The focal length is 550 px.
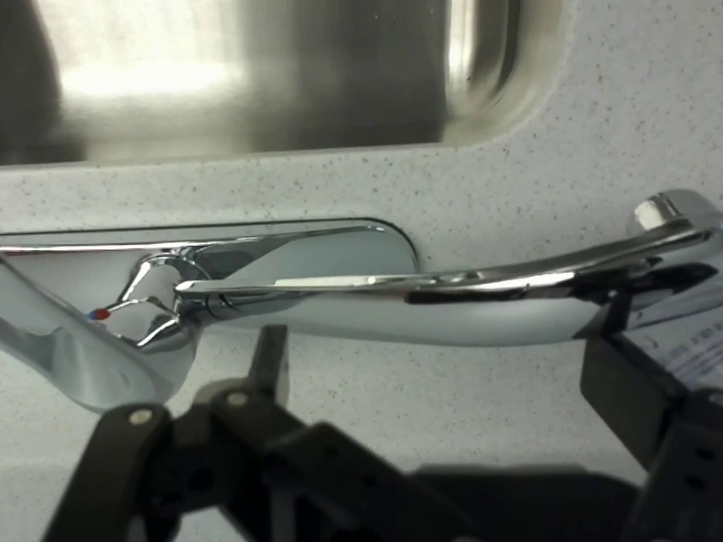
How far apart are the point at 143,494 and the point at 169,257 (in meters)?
0.206

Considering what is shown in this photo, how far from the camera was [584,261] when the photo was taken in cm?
15.3

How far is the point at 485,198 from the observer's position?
0.287 m

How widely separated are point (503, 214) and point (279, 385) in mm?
194

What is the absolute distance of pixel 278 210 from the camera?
0.935 ft

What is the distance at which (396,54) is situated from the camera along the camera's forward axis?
0.393 meters

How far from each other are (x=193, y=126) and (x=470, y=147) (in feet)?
0.742

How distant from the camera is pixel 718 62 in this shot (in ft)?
0.850

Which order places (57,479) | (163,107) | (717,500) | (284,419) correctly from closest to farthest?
(717,500) → (284,419) → (57,479) → (163,107)

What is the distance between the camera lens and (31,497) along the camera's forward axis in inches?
13.38

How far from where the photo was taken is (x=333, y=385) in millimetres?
344

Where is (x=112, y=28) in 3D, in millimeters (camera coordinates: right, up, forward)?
(-175, 170, 378)

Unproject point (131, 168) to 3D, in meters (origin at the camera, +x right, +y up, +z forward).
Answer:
(-0.116, 0.052, 0.271)

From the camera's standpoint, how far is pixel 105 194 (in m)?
0.277

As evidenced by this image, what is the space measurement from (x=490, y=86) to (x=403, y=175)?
13.4cm

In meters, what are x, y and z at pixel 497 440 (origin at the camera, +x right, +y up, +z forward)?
(0.089, -0.112, 0.369)

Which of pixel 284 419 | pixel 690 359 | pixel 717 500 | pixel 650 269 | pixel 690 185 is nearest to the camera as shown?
pixel 717 500

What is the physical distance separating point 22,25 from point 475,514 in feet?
1.425

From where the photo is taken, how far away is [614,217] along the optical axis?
0.967ft

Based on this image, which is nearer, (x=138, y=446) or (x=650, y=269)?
(x=138, y=446)

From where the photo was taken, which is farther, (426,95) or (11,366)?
(426,95)

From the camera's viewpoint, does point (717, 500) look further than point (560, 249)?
No

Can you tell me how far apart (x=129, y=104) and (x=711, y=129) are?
36.2 cm
